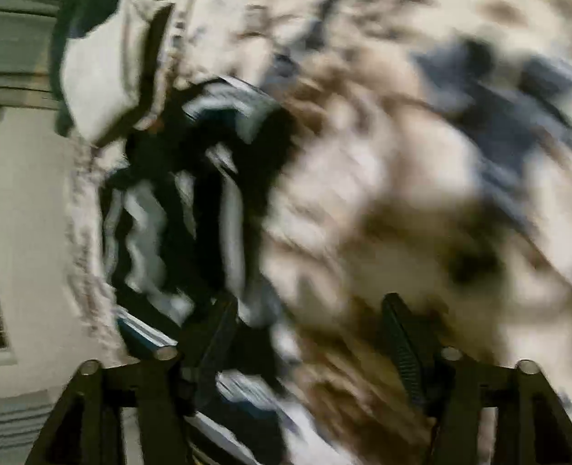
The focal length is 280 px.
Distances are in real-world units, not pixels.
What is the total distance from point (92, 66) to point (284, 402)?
659 millimetres

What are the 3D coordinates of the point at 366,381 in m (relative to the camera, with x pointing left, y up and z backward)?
(-0.056, -0.108, -0.175)

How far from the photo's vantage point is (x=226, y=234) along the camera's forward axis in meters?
0.260

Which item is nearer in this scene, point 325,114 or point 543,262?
point 543,262

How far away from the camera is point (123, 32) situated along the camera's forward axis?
0.351 meters

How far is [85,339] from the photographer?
898 millimetres

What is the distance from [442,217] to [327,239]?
3.12 inches

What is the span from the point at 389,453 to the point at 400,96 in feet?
0.857

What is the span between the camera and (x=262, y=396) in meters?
0.247

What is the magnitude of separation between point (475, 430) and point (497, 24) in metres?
0.201

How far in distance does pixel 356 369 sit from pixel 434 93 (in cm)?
19.0

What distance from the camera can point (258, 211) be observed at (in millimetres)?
232

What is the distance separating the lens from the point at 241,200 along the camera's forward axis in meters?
0.245

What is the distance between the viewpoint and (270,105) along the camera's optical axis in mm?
218

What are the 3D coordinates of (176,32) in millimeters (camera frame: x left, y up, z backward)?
(187, 323, -347)

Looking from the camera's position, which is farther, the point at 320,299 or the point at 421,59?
the point at 320,299

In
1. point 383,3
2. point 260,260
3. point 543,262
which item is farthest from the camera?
point 260,260

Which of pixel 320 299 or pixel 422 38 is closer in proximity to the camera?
pixel 422 38

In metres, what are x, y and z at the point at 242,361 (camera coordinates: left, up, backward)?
(0.045, -0.130, -0.260)

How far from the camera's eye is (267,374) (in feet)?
0.784

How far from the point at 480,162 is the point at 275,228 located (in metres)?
0.154

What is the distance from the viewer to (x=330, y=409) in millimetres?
195

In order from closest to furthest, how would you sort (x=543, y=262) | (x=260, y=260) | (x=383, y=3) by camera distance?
(x=543, y=262) → (x=383, y=3) → (x=260, y=260)
